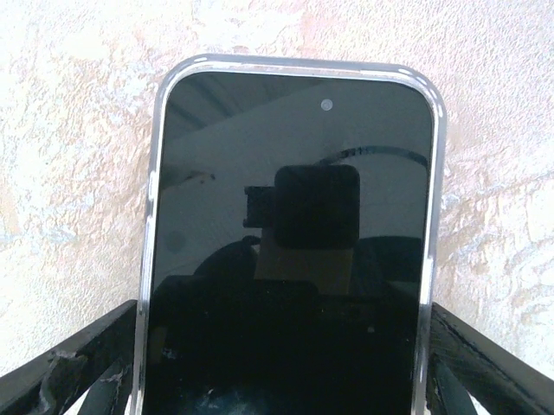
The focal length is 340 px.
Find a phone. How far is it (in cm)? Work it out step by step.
Location: (295, 176)
Endpoints: (145, 230), (435, 252)
Apparent size = √((435 - 145)² + (252 - 230)²) = 291 px
Real size ≈ 7.9 cm
Distance from the camera = focal length · real size / apparent size = 340 · 7.9 / 291 = 9.2 cm
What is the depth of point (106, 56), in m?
0.105
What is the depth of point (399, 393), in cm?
9.0
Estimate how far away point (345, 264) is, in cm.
9.2
